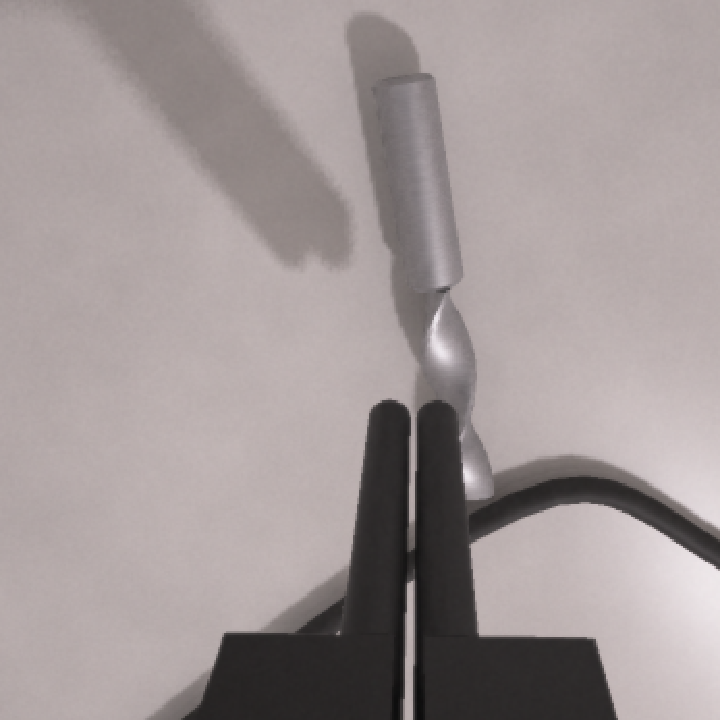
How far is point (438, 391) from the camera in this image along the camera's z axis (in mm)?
141

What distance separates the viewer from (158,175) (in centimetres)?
13.3

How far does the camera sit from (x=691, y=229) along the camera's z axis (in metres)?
0.13

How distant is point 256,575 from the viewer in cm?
17.2

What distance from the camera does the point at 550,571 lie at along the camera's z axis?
16.6 cm

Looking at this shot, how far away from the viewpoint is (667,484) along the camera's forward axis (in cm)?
15.5

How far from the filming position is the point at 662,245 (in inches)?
5.17

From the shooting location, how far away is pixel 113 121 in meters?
0.13

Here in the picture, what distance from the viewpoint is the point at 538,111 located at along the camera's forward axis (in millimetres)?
122
